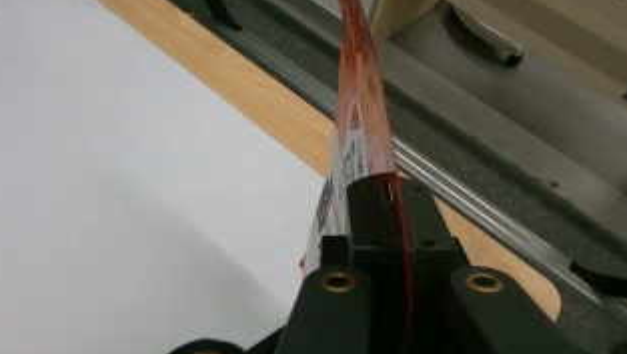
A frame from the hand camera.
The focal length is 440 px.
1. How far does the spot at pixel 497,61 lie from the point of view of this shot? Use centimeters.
170.3
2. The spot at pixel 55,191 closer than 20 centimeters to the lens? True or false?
False
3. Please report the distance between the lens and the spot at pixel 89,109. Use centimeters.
45.5
